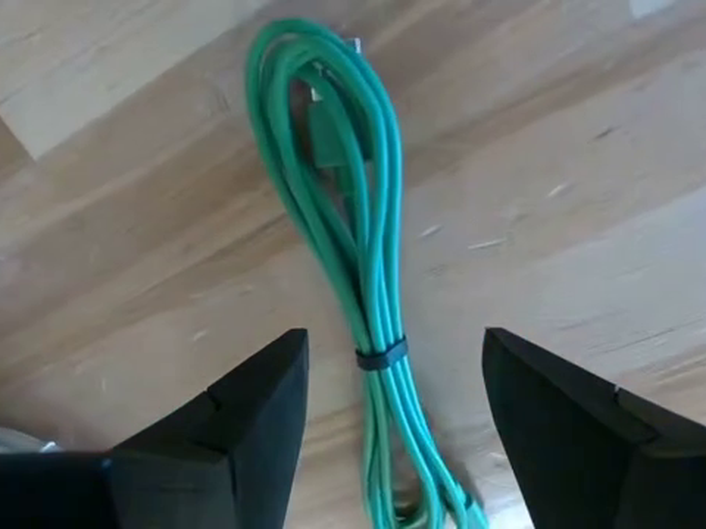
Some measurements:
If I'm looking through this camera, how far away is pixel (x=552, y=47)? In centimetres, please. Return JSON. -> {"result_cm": 11.1}
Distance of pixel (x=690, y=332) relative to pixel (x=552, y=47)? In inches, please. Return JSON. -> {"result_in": 3.6}
